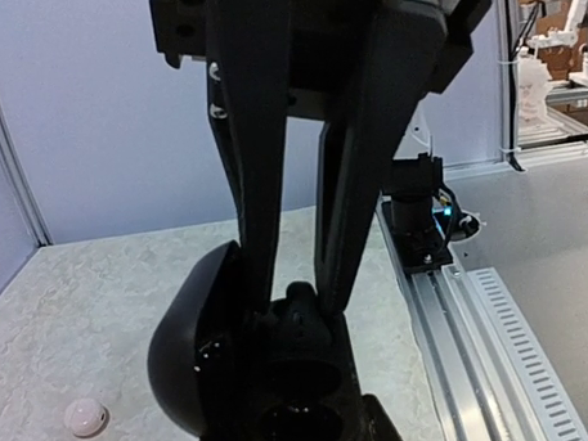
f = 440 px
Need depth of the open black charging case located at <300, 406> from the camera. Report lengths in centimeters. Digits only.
7.8
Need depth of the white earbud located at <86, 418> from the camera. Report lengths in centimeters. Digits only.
40.6
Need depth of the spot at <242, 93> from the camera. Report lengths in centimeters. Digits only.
9.5
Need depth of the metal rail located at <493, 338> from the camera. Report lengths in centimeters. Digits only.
43.2
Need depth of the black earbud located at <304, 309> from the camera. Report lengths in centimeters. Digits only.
10.6
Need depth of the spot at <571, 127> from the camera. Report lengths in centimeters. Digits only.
89.6
